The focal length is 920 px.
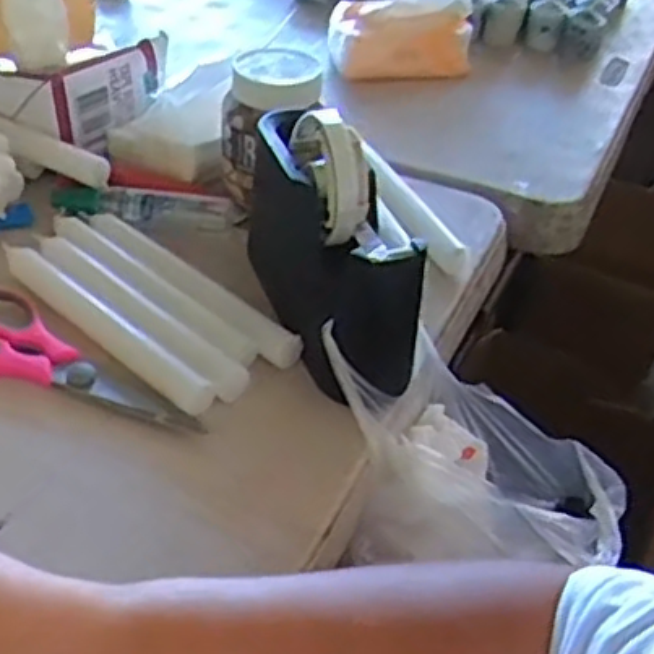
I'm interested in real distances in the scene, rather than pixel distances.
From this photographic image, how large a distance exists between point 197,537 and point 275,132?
0.27m

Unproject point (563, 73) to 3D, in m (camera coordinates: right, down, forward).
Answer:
(0.252, -0.270, 1.010)

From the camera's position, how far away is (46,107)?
70.8 cm

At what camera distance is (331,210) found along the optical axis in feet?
1.80

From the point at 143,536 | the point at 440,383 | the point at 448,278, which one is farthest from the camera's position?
the point at 448,278

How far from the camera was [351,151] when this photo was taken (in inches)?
21.12

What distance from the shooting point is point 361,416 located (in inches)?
20.99

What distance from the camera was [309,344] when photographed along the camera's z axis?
0.57 meters

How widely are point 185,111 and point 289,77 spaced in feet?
0.34

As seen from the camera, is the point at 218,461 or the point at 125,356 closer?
the point at 218,461

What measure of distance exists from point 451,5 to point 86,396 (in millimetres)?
619

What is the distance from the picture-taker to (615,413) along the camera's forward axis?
127.7cm

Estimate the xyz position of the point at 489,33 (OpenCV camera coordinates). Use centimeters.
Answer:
(17.7, -32.1, 103.1)

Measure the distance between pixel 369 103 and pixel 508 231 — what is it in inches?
9.11

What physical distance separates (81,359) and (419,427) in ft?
0.70

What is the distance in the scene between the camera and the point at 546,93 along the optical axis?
926 millimetres

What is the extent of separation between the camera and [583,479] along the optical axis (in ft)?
2.00

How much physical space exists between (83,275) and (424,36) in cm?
48.9

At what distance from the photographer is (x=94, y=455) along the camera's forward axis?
19.71 inches

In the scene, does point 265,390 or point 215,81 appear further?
point 215,81

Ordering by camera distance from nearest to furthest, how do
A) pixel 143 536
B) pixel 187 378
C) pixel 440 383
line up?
1. pixel 143 536
2. pixel 187 378
3. pixel 440 383

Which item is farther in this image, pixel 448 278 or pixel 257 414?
pixel 448 278

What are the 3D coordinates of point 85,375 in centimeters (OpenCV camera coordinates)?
(-14.6, 2.9, 54.8)
